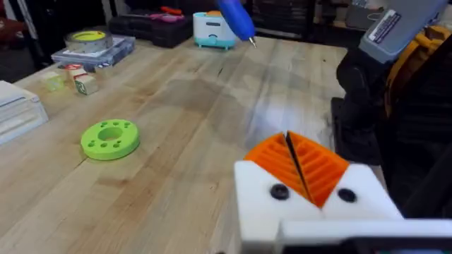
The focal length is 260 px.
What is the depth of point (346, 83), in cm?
40.5
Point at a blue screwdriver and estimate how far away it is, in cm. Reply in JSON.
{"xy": [234, 13], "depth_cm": 48.7}
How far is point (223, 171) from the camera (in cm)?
38.8
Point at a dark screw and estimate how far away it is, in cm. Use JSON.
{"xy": [283, 194], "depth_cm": 11.3}
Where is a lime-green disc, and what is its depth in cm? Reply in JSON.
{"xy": [110, 138], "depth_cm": 43.2}
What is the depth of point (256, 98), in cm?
57.1
